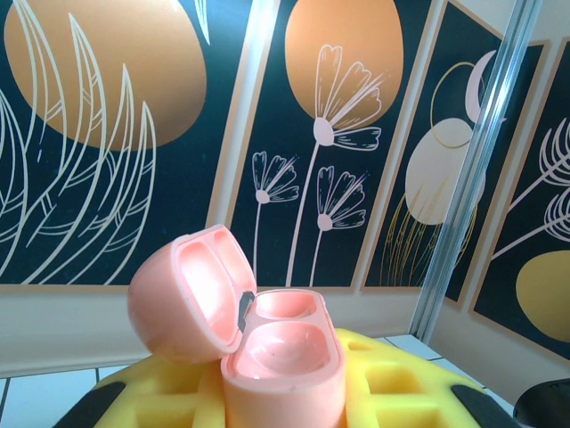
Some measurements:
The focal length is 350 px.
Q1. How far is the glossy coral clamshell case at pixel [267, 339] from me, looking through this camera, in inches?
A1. 2.9 inches

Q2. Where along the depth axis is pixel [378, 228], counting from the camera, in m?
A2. 0.764 meters

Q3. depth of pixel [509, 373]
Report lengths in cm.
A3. 74.1 centimeters

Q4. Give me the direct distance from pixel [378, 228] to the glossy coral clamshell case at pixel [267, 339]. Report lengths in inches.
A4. 28.4 inches

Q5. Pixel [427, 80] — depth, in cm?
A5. 72.1 centimeters

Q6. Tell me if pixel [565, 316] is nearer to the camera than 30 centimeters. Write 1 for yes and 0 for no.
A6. 0

